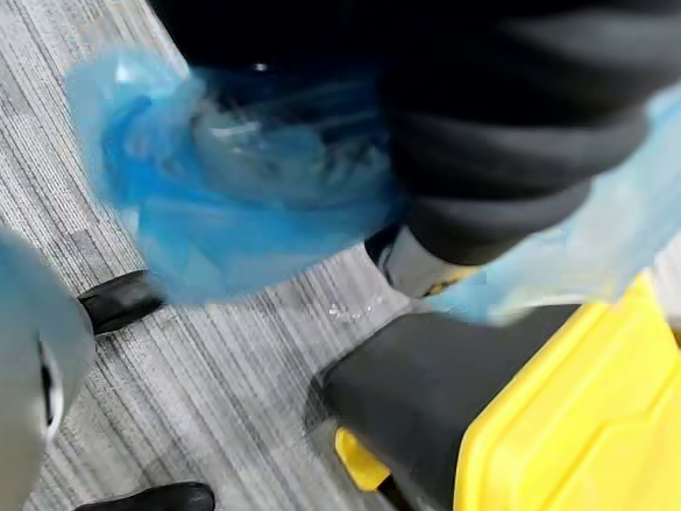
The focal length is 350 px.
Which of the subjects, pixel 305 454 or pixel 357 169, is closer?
pixel 357 169

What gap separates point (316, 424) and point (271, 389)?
106 millimetres

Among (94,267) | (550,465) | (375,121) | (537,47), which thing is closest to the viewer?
(537,47)

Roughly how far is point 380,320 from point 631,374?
0.43m

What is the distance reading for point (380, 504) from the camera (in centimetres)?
66.2

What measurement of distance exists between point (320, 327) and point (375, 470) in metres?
0.26

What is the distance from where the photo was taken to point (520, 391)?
0.938ft

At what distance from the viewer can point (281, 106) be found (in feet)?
0.28

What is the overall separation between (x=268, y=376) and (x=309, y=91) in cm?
59.3

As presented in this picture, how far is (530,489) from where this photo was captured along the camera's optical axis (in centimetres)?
24.4

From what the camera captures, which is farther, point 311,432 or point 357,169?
point 311,432

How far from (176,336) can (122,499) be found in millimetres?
236

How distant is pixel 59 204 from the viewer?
0.53 meters

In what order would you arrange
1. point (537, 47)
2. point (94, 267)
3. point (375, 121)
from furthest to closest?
point (94, 267) → point (375, 121) → point (537, 47)

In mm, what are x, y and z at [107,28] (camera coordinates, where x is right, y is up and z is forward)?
(-370, 361, 570)

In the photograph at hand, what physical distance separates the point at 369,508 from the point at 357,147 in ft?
2.48

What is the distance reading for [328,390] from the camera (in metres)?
0.61

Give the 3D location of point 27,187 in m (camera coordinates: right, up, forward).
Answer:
(-0.445, 0.096, 0.511)

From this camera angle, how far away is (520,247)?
157 millimetres

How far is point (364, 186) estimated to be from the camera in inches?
3.67

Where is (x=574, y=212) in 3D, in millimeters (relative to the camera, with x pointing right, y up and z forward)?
(45, 8, 66)

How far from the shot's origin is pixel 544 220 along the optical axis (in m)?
0.06

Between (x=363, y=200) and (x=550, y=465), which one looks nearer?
(x=363, y=200)
